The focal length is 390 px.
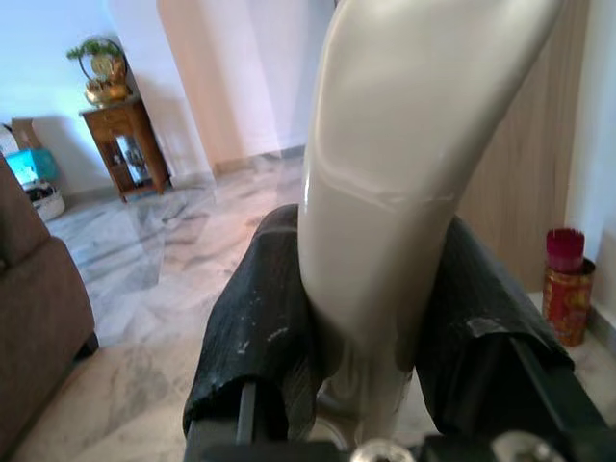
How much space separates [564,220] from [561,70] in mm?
405

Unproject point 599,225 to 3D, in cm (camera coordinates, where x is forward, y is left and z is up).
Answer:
(93.1, -69.8, -0.1)

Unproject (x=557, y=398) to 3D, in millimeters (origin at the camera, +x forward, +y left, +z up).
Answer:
(91, -58, -41)

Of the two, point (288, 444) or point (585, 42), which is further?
point (585, 42)

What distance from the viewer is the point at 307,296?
69 millimetres

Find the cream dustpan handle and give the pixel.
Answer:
(385, 184)

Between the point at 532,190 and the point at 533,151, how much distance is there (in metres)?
0.110

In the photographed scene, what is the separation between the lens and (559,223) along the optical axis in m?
1.071

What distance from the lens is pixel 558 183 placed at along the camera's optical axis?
100.9cm

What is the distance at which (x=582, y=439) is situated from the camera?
0.264 ft

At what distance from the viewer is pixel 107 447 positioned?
1029 millimetres

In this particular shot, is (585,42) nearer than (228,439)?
No

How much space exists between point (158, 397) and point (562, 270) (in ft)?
3.749

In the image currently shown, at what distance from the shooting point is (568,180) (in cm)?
100.5

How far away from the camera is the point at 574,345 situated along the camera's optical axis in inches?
39.32

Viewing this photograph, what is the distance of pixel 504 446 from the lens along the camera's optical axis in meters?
0.081
